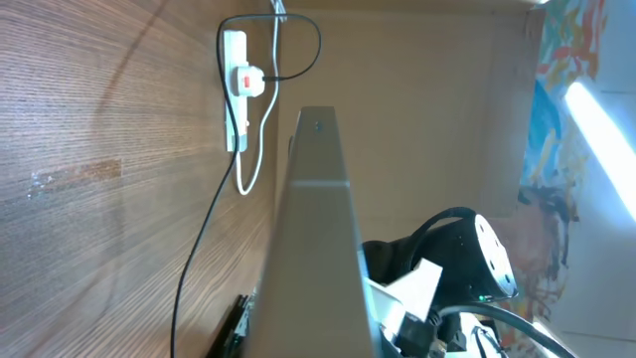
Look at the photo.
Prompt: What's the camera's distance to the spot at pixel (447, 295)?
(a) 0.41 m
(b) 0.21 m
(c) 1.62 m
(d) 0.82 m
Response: b

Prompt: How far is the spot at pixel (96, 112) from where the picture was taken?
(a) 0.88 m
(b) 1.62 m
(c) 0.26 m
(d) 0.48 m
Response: c

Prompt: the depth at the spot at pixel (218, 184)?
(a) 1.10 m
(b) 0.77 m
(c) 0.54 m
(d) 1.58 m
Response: c

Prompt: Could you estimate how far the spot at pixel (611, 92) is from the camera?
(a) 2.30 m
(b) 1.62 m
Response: a

